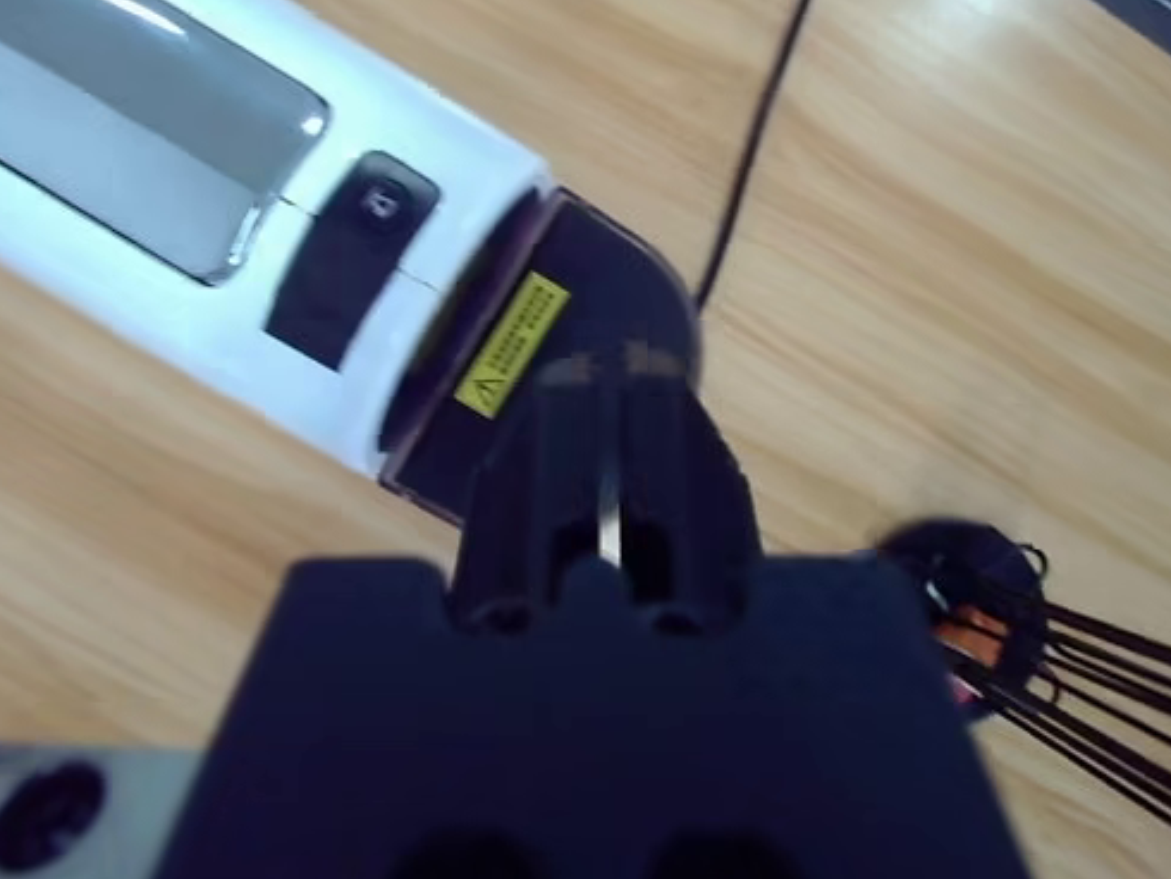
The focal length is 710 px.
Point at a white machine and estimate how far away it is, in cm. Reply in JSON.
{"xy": [123, 118], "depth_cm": 15.6}
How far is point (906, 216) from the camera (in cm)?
39.6
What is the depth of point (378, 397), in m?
0.16
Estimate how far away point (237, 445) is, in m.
0.37
